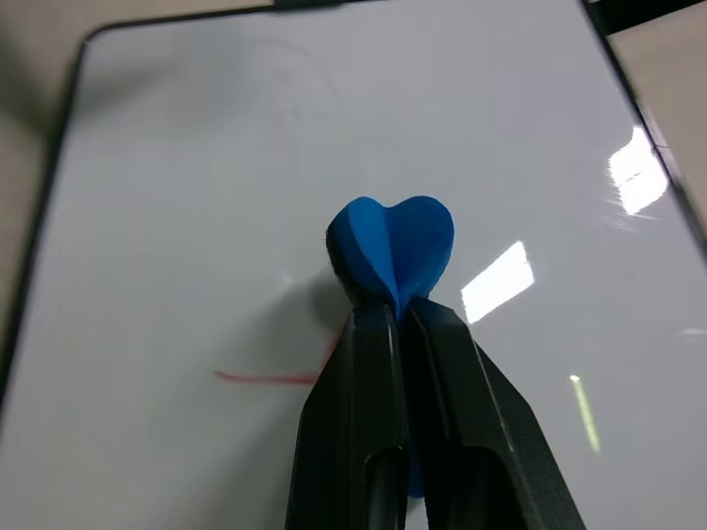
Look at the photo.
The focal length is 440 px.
Estimate the real-world distance between the surface at (245,221) and the surface at (54,209).
Answer: 5.9 centimeters
Compared with the surface at (433,383), is the surface at (191,384) closer to the camera?
Answer: No
Is the separation between the surface at (347,250) and the camera under 5.1 centimeters?
Answer: No
Distance of the surface at (245,221) from camera < 19 centimeters?
Answer: Yes
What is the depth value of the surface at (72,202)?
Answer: 13.0 centimeters
Find out if the surface at (275,385) is farther than 20 centimeters from the camera
Answer: No
Is the camera more than 8 centimeters away from the surface at (54,209)?
Answer: Yes
